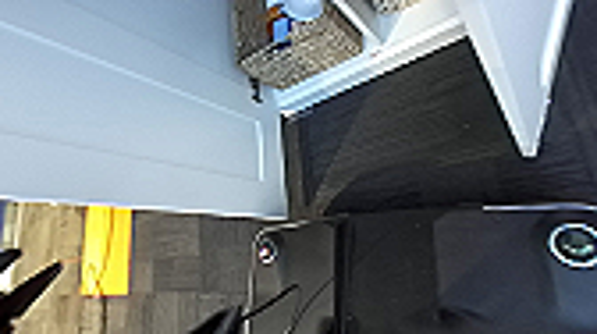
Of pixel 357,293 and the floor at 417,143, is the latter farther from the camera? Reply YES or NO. YES
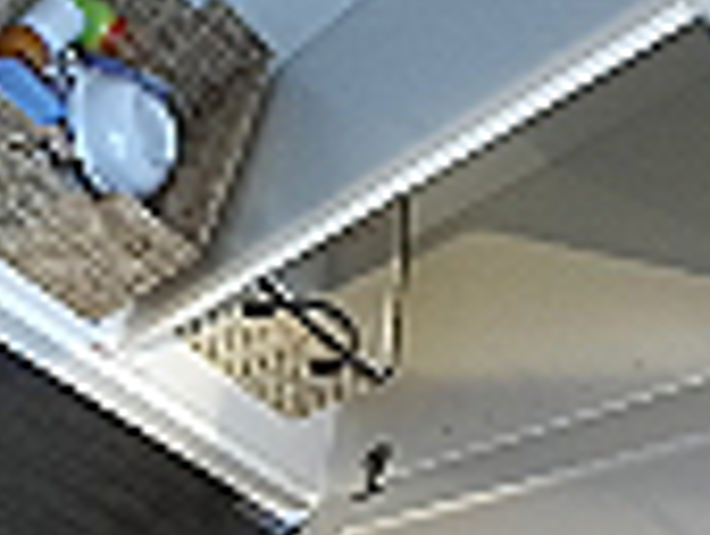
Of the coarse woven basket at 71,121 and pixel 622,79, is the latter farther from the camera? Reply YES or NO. YES
